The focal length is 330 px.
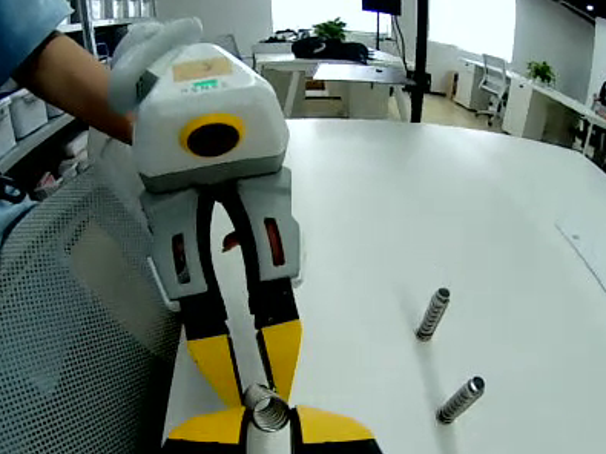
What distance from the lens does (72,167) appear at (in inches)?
57.56

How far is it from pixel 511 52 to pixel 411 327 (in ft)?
17.607

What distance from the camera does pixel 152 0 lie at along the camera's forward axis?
2444 millimetres

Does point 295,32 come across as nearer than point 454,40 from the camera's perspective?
Yes

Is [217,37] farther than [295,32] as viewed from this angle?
Yes

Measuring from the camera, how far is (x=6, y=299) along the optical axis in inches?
5.88

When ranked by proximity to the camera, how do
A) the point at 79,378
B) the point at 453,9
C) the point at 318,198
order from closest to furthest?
the point at 79,378 < the point at 318,198 < the point at 453,9

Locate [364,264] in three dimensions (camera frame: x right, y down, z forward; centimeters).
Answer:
(6.8, 4.1, 35.2)

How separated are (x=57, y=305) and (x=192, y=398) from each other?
0.130 meters

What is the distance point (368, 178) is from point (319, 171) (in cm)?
8.2

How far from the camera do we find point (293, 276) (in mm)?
164

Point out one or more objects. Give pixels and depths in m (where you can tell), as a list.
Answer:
- grey mesh chair (23, 385)
- spring (267, 408): 0.112 m

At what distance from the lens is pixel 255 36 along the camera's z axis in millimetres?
3740

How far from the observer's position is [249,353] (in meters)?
0.256

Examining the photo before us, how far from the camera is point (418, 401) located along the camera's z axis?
0.222m

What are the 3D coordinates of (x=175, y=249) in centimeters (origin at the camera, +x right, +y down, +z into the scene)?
(-6.5, 1.1, 15.7)

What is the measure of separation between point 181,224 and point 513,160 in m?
0.776

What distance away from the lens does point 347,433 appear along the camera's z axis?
0.266ft
